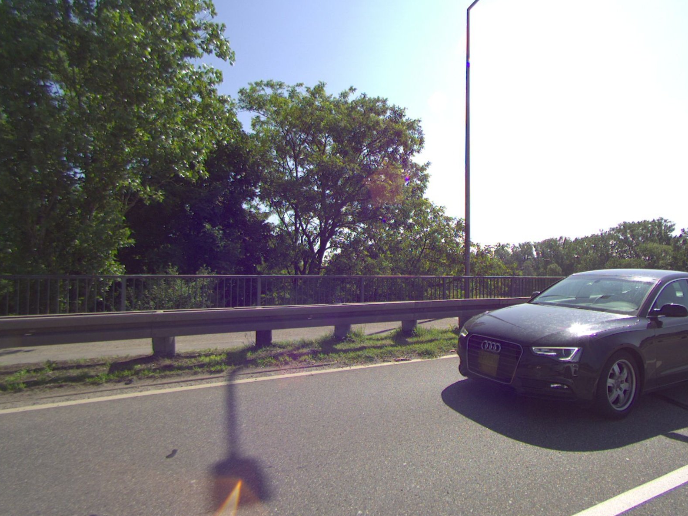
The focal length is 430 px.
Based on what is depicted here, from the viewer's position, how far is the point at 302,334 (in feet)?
24.1

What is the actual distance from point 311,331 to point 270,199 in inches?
299

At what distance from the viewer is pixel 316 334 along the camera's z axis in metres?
6.88

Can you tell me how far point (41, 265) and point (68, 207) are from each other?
1.10 m

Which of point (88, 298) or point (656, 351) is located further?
point (88, 298)

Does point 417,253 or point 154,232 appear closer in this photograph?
point 154,232

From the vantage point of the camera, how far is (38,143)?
287 inches

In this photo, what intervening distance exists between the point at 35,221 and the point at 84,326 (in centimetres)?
393

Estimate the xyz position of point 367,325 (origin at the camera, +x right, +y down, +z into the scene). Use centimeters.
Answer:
(48, 131, 866)

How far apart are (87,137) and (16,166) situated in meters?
1.62

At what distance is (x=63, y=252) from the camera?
8220 mm

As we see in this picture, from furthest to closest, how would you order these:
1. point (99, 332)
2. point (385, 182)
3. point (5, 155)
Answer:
point (385, 182), point (5, 155), point (99, 332)

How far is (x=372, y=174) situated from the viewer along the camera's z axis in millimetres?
12873

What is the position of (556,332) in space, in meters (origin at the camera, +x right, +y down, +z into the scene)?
(2.45, 0.83, 4.83)

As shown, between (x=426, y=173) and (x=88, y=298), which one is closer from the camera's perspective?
(x=88, y=298)

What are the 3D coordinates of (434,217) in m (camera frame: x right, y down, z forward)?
(2.73, -1.18, 12.80)

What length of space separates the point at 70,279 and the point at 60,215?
1144 millimetres

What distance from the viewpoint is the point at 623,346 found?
4280 millimetres

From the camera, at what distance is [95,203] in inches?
325

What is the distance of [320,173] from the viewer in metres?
12.4

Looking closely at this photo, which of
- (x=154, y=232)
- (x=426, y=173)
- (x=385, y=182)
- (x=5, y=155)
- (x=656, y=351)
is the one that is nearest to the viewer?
(x=656, y=351)

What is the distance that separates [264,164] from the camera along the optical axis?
1720cm

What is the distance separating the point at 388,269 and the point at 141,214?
6533 mm
